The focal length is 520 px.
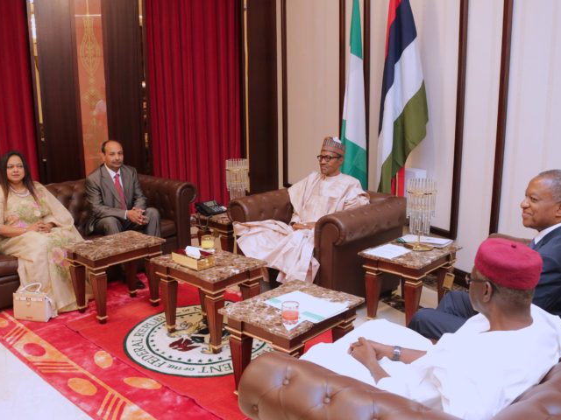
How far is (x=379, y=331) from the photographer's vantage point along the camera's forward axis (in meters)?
2.41

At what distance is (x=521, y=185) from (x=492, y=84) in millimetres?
815

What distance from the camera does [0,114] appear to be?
5.12 m

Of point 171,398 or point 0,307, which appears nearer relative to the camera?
point 171,398

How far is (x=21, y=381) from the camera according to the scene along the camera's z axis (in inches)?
115

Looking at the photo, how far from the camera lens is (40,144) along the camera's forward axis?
530 cm

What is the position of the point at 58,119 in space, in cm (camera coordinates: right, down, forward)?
(-235, -96, 535)

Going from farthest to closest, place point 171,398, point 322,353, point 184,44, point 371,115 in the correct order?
point 184,44 → point 371,115 → point 171,398 → point 322,353

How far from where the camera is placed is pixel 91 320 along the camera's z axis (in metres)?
3.76

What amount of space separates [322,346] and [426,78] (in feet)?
10.3

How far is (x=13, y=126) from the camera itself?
5180 mm

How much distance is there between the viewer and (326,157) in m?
4.41

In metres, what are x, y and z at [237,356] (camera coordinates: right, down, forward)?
(-0.22, 0.76, 2.65)

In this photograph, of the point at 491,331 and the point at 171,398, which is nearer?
the point at 491,331

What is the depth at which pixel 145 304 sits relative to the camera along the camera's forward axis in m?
4.06

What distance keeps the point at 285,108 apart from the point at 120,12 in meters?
2.22

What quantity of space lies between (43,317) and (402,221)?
288cm

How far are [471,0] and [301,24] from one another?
2385 millimetres

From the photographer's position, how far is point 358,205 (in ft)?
14.0

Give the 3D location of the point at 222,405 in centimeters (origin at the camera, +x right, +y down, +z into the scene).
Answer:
(-31, 103, 269)

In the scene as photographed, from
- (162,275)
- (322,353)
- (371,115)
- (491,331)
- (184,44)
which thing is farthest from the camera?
(184,44)

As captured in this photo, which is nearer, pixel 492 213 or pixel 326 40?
pixel 492 213

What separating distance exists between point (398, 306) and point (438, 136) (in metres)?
1.54
